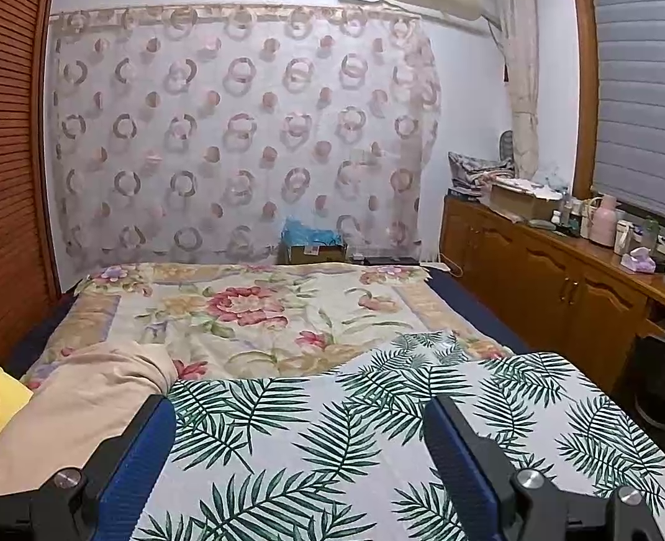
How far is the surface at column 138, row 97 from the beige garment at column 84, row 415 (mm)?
~1919 mm
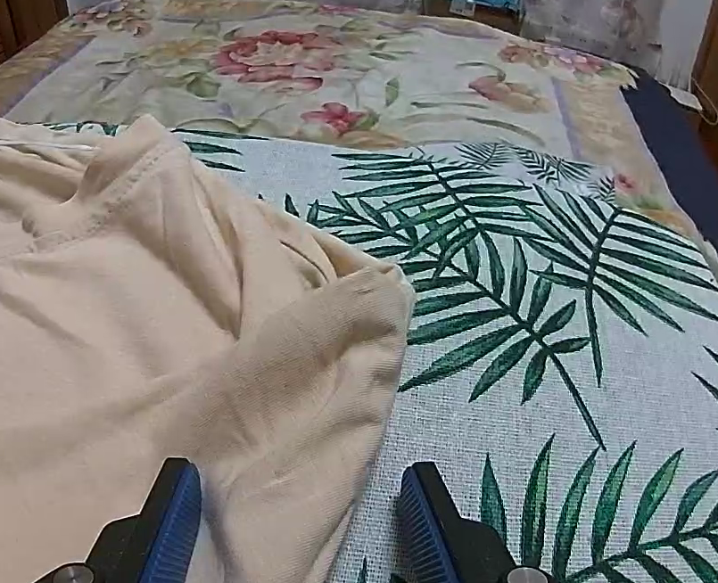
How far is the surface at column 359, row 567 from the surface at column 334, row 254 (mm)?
~90 mm
